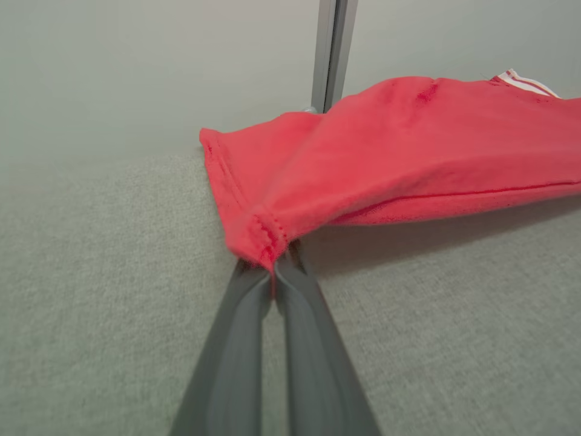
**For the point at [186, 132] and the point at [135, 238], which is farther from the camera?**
The point at [186, 132]

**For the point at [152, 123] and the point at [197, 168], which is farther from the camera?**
The point at [152, 123]

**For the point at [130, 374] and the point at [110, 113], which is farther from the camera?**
The point at [110, 113]

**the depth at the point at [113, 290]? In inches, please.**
5.7 inches

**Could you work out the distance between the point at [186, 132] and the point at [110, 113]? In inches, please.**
4.9 inches

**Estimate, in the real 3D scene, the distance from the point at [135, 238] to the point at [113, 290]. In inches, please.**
1.4 inches

